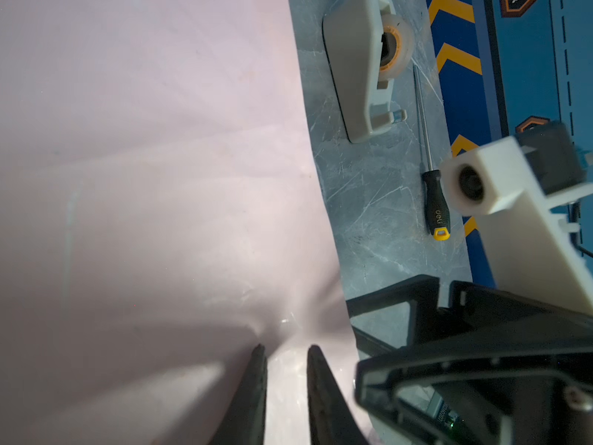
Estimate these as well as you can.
In three-dimensional space, how far apart are the point at (181, 134) and the point at (164, 150)?
Just about 0.007 meters.

closer to camera: the point at (181, 134) or the point at (496, 195)?
The point at (181, 134) is closest.

Where along the depth axis is the point at (168, 24), counting from the camera?
Somewhere near 0.068 meters.

So how far away from us is the point at (164, 150) in this picture?
0.067 meters, roughly.

Find the depth of the point at (569, 274).
About 0.116 meters.

What's the straight distance from the point at (569, 274) over to the point at (168, 24)?
Straight line: 0.180 meters.

How far back from the lens is the point at (268, 47)?
Maybe 0.094 meters.

